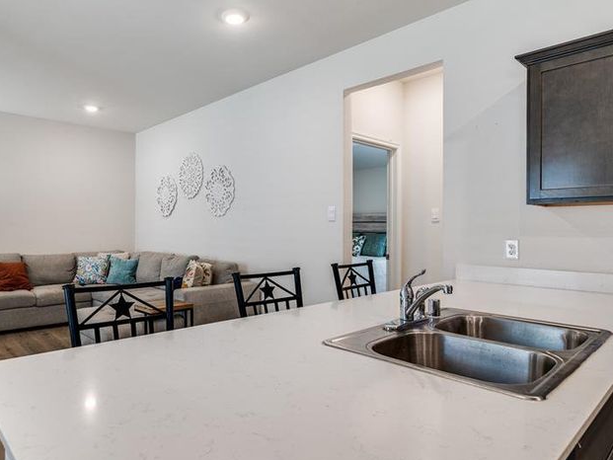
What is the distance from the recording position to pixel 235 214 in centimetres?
432

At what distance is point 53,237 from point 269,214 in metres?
3.35

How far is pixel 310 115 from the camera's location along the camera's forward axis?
3.61 metres

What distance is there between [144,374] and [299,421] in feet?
1.37

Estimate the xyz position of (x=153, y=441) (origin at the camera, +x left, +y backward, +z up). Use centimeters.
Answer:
(25, -64, -34)

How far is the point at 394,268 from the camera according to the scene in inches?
166

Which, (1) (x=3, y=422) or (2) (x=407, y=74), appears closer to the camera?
(1) (x=3, y=422)

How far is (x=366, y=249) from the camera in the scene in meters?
6.56

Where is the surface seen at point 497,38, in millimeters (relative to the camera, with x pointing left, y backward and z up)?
(-1088, -2608, 1119)

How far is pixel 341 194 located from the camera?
335 centimetres

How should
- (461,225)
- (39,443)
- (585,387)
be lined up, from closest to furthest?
(39,443) → (585,387) → (461,225)

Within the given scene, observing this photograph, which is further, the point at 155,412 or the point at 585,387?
the point at 585,387

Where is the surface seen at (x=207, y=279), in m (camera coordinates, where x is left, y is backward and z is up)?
(1.02, -4.18, -0.51)

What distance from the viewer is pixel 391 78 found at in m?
3.12

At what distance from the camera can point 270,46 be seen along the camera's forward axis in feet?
10.6

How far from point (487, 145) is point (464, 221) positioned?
471 mm

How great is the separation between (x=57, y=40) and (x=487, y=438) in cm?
357

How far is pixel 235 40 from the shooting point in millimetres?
3085

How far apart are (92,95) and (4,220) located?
6.95ft

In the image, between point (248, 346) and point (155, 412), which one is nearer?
point (155, 412)

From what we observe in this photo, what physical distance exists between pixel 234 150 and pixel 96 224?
2.74m

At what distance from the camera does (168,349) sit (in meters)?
1.14

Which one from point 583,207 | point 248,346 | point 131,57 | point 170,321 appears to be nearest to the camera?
point 248,346
